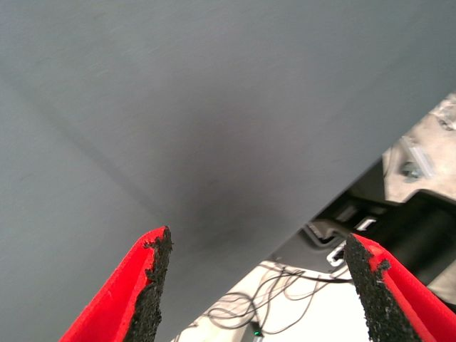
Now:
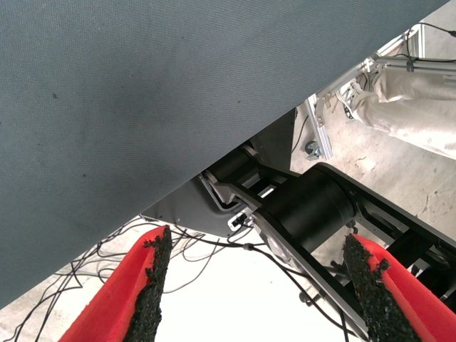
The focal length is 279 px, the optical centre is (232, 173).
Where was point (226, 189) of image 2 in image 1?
[323, 224]
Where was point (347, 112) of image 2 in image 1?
[443, 125]
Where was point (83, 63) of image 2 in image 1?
[228, 159]
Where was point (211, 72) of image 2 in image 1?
[311, 145]
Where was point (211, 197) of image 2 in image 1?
[308, 233]
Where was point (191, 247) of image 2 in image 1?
[292, 285]
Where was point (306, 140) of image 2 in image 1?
[399, 163]
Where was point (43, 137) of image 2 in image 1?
[206, 210]
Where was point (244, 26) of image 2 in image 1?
[331, 107]
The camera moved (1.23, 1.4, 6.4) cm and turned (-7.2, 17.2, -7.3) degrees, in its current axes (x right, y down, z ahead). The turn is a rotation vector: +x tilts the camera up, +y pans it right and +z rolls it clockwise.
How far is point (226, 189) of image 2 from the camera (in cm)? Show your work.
In image 1: (323, 224)
Lens distortion: small
Without the rotation = (323, 224) rotated by (7.2, -17.2, 7.3) degrees = (231, 192)
Parallax in x = 231 - 226 = 5 px, too small to triangulate
Estimated depth ≈ 78.5 cm
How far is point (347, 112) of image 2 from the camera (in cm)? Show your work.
In image 1: (443, 125)
Lens distortion: small
Without the rotation = (443, 125) rotated by (7.2, -17.2, 7.3) degrees = (342, 117)
Parallax in x = 342 - 347 = -5 px, too small to triangulate
Estimated depth ≈ 136.9 cm
